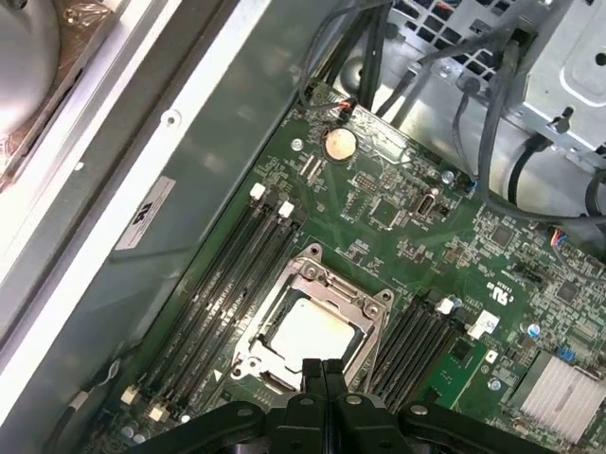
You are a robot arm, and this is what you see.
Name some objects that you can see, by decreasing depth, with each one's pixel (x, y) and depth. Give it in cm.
black cable: [472, 86]; 25.7 cm
black cable: [369, 80]; 25.2 cm
black cable: [537, 143]; 25.0 cm
green motherboard: [383, 212]; 24.5 cm
silver heatsink: [561, 398]; 23.9 cm
black cable: [592, 202]; 23.5 cm
black cable: [304, 77]; 22.1 cm
black cable: [493, 38]; 20.7 cm
black cable: [510, 58]; 17.7 cm

